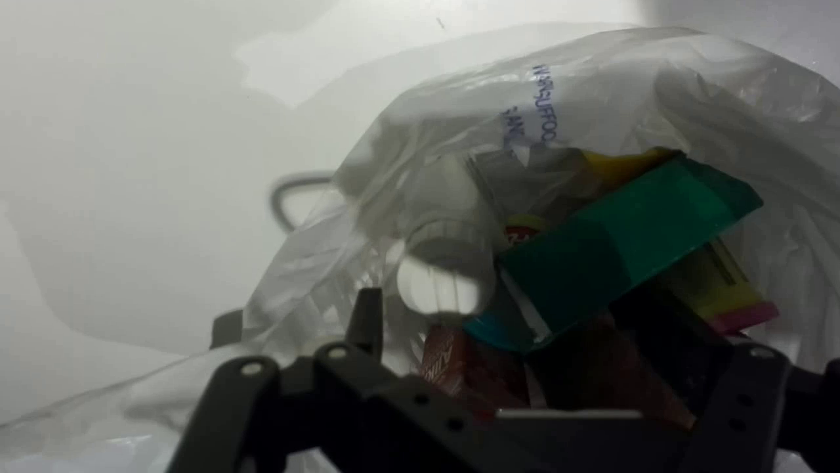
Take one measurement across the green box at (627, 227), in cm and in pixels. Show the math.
Actual span ≈ 3.5 cm
Opposite edges: (609, 194), (654, 275)
Apparent span = sqrt((654 - 609)^2 + (275 - 194)^2) = 93 px
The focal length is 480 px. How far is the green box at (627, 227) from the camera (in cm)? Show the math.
Distance from the camera = focal length * actual span / apparent span = 480 * 3.5 / 93 = 18.1 cm
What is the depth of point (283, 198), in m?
0.274
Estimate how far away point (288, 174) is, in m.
0.267
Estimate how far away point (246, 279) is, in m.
0.297
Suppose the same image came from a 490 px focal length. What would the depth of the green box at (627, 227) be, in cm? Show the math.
Distance from the camera = focal length * actual span / apparent span = 490 * 3.5 / 93 = 18.4 cm
